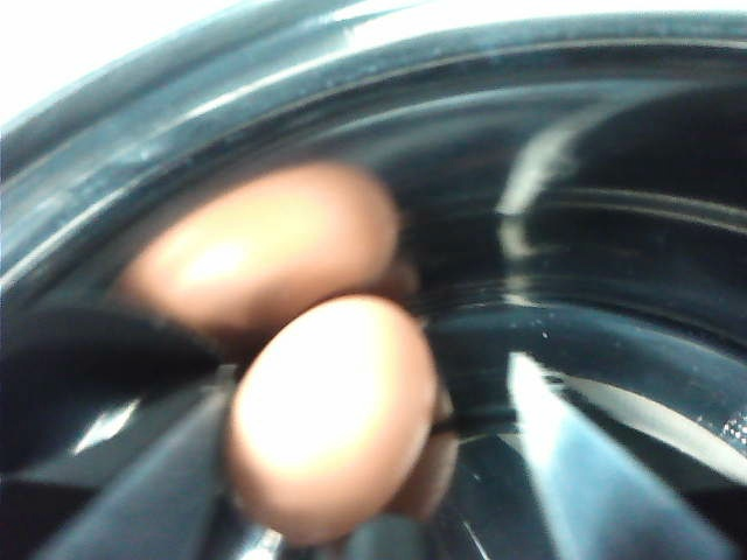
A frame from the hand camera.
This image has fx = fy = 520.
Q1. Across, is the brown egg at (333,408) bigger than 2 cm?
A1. yes

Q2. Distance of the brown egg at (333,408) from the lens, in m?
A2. roughly 0.093 m

